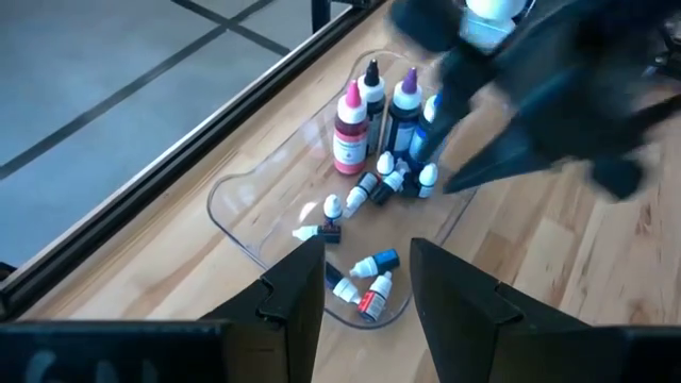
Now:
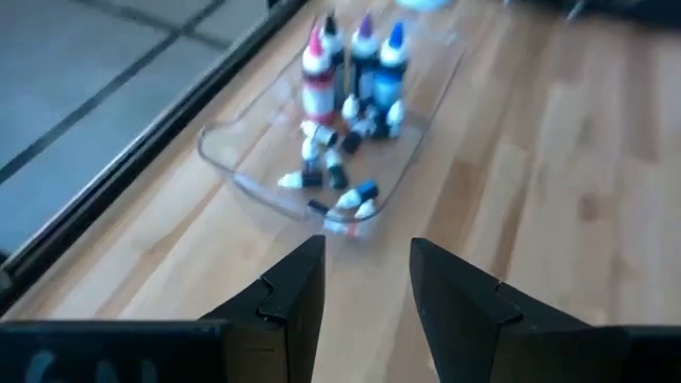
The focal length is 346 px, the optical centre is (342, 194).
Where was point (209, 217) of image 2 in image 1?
[215, 261]
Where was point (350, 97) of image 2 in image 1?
[385, 153]
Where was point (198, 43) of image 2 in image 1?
[244, 39]
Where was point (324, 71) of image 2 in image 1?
[358, 123]
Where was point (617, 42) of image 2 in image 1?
out of view
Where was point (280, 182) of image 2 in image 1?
[294, 233]
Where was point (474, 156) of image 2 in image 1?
[511, 232]
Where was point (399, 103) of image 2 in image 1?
[434, 165]
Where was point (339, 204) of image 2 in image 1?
[354, 273]
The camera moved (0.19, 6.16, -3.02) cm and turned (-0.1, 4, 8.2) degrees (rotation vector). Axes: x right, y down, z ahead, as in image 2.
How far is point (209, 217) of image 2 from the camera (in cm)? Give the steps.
In image 1: (215, 261)
Lens distortion: small
Corrected for the turn = (215, 261) rotated by (0.1, -4, -8.2) degrees = (198, 282)
Parallax in y = 282 - 217 = 65 px
Pixels from centre = 282 - 194 = 88 px
Depth = (focal length * move down - pixels from centre * move ahead) / parallax = (346 * 6.16 - 88 * (-3.02)) / 65 = (2131.36 - (-265.76)) / 65 = 2397.12 / 65 = 36.9 cm
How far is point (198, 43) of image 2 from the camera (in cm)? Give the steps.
In image 1: (244, 39)
Lens distortion: small
Corrected for the turn = (244, 39) rotated by (0.1, -4, -8.2) degrees = (195, 52)
Parallax in y = 52 - 43 = 9 px, too small to triangulate
Depth ≈ 197.1 cm
